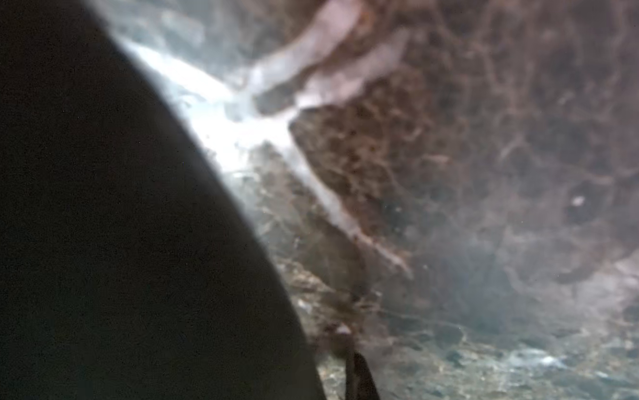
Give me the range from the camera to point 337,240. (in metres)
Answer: 0.074 metres
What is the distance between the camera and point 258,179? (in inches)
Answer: 2.6 inches
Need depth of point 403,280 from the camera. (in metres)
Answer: 0.080 metres
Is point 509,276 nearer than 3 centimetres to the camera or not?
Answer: no
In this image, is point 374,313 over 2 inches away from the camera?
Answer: yes
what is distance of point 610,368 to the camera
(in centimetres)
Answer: 9.7 centimetres
